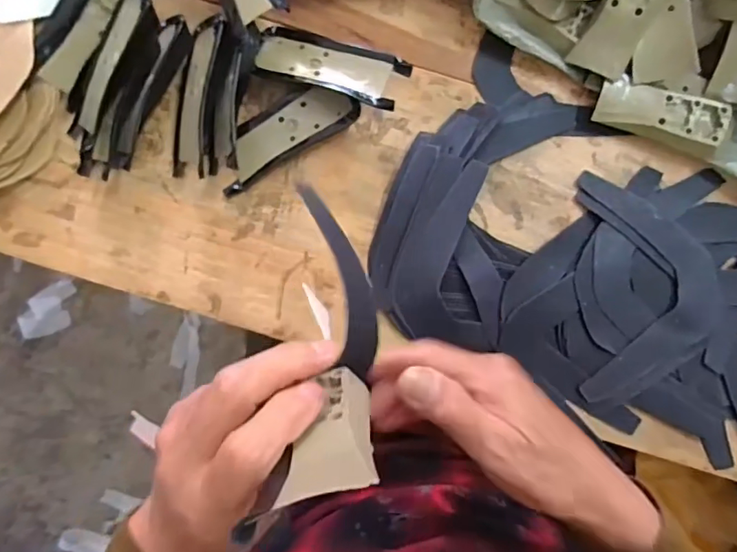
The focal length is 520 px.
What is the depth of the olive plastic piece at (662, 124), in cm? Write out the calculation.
Endpoints: (600, 93), (729, 136)
Physical size ~ 10.5 cm
Size in pixels = sqrt((729 - 600)**2 + (136 - 93)**2) = 136 px
Distance = focal length * physical size / size in pixels = 520 * 10.5 / 136 = 40.1 cm
